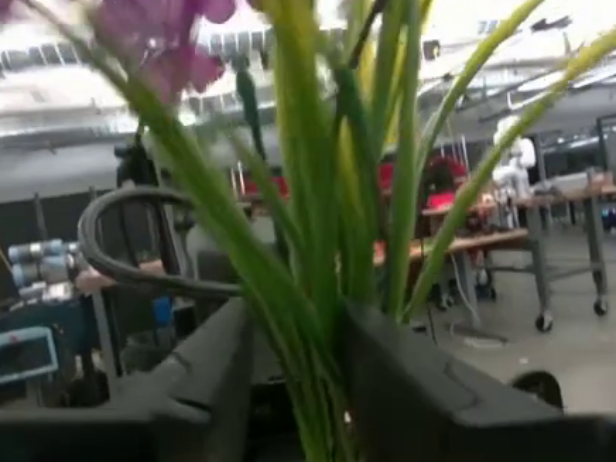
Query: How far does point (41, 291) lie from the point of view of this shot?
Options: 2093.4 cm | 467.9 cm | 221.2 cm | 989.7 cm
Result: 221.2 cm
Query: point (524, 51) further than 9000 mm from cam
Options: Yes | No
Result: No
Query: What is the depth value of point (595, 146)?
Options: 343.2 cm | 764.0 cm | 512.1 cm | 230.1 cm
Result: 512.1 cm
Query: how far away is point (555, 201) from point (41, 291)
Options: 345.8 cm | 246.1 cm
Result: 345.8 cm
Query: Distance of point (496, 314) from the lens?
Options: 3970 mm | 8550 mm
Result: 3970 mm
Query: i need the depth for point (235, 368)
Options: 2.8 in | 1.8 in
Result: 2.8 in
